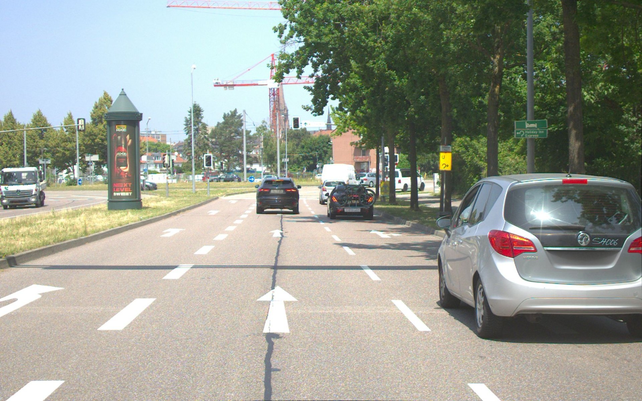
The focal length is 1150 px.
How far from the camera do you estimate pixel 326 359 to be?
32.0 feet

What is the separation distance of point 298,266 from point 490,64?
17.3 meters

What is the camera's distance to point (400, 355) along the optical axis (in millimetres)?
9915

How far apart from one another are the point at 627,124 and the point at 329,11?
1132cm

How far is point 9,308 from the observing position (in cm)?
1343

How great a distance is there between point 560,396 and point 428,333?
320cm

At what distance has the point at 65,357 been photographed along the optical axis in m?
9.65

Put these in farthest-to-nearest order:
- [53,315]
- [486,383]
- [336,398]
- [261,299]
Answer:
[261,299], [53,315], [486,383], [336,398]

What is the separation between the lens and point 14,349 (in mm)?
10204

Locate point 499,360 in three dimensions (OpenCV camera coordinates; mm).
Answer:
(1528, 1374, 9679)

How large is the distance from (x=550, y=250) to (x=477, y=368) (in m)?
1.23

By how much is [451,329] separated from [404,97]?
3779 centimetres

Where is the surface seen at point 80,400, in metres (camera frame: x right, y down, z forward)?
(-1.63, 1.39, 7.83)

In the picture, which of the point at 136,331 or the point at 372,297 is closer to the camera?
the point at 136,331

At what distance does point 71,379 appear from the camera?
858cm

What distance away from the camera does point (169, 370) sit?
901cm

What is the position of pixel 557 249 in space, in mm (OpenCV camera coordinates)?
(2041, 450, 9786)

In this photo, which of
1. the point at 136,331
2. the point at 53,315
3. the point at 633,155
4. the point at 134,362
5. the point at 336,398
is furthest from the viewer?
the point at 633,155

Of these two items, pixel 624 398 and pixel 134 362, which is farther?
pixel 134 362

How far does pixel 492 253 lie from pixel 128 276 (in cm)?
822

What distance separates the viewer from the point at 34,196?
71845 mm

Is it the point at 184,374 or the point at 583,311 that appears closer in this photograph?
the point at 184,374

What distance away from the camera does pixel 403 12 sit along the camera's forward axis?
33853 millimetres
